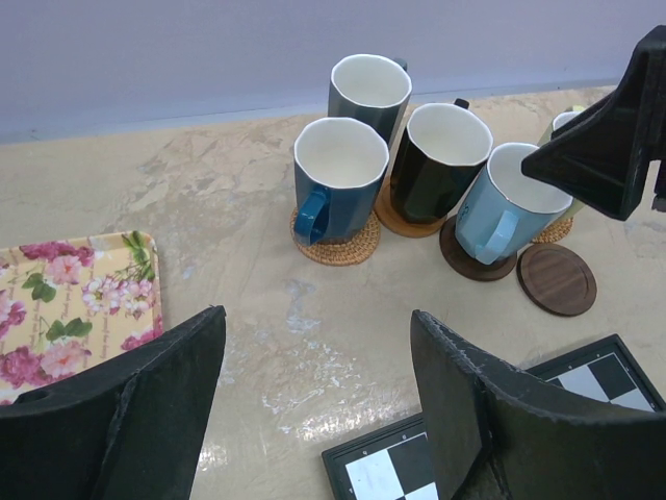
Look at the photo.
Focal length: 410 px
> Does steering the gripper right carry it away from the dark blue cup at <340, 155>? Write 1 for yes and 0 for no.
0
> To be centred horizontally in the shot, must the dark brown coaster at <556, 278> move to the right or to the left?
left
> gripper too close to the light blue cup at <507, 207>. which way should it move sideways, left or right?
left
> As pictured, are the gripper fingers to the right or the left of the woven coaster at <558, 231>?
left
> Relative to the photo, should the dark blue cup at <340, 155> be pushed down or up so it arrives at the woven coaster at <558, 231>?
down
> With the dark brown coaster at <556, 278> as the fixed target, is the dark blue cup at <340, 155> moved down or up in the image?
down
